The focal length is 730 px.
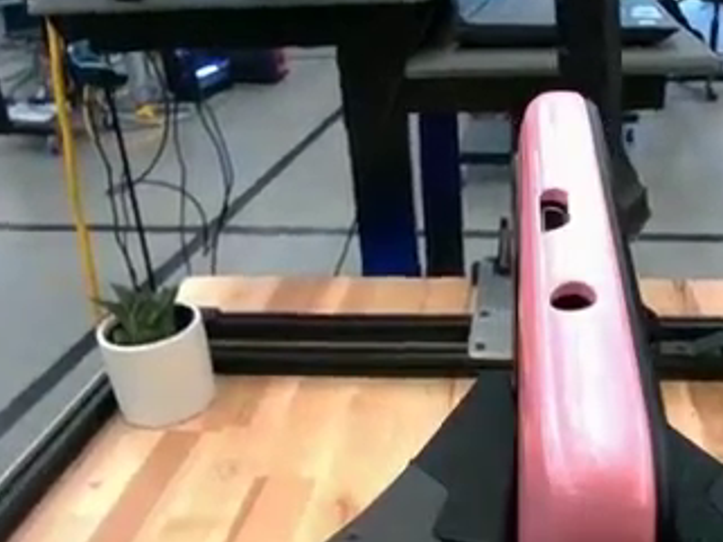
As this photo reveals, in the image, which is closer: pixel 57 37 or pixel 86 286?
pixel 57 37

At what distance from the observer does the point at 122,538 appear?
488 mm

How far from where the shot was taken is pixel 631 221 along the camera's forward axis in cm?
57.7

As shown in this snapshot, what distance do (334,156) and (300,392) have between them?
10.165 feet

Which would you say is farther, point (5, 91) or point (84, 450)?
point (5, 91)

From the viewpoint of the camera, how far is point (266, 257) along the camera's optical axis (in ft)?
8.842

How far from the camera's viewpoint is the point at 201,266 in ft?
8.727

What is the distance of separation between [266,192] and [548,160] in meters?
3.214

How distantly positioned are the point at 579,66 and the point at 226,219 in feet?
8.581

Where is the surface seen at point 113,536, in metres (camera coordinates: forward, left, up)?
(0.489, 0.154, -0.169)

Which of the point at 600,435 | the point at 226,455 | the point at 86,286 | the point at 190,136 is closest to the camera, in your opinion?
the point at 600,435

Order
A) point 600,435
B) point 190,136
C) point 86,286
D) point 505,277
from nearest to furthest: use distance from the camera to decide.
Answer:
point 600,435 → point 505,277 → point 86,286 → point 190,136

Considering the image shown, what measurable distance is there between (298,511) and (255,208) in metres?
2.691

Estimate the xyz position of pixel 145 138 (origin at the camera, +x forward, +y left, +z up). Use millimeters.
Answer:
(4156, 1132, 709)

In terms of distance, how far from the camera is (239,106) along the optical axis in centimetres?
475.1

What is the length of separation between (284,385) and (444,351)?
0.446ft

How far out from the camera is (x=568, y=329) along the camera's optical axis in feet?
0.257

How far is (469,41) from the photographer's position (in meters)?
0.859

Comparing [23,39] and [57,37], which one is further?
[23,39]

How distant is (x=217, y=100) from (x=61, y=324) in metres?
2.823

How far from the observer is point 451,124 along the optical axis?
4.471ft

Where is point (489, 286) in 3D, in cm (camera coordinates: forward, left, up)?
(69.5, -12.5, -1.5)

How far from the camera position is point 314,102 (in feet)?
15.400
